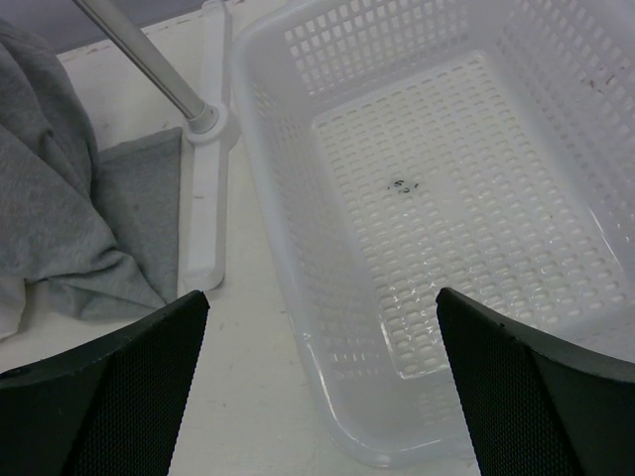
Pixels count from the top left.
If this picture were projected onto a translucent screen, which side would the grey cloth near (x=63, y=238) be on for someone watching from behind it: right or left? Return JSON.
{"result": "right"}
Is the grey cloth near (x=63, y=238) farther from the left or right edge of the photo? Return JSON.
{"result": "right"}
